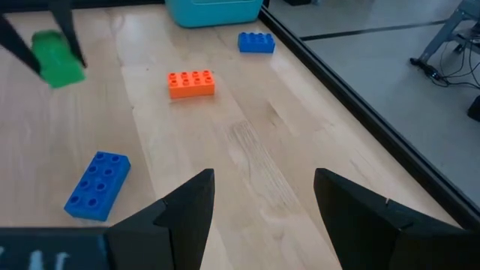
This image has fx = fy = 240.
In the camera's view, which way would the green block seen at 61,66 need to slide to line up with the orange brick seen at 192,83: right or left?
right
A speaker who always confuses left and right asks for 'the right one' of the orange brick seen at 192,83 and the green block seen at 61,66 in this picture. Which do they actually want, the orange brick seen at 192,83 or the green block seen at 61,66?
the green block
